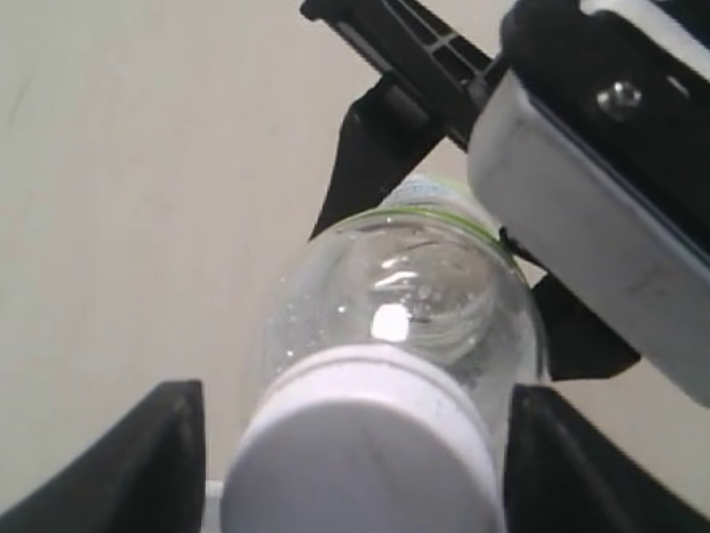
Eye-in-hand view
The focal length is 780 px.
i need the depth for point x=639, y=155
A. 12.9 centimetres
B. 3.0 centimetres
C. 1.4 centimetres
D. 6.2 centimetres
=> A
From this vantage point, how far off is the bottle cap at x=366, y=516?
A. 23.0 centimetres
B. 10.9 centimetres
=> B
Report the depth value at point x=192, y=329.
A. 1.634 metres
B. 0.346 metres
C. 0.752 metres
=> B
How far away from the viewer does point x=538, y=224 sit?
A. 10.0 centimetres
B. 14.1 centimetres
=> B
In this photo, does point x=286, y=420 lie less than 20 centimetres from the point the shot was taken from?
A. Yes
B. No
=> A
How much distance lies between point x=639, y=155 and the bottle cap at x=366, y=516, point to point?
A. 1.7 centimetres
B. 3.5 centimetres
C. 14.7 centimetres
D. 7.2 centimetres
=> D
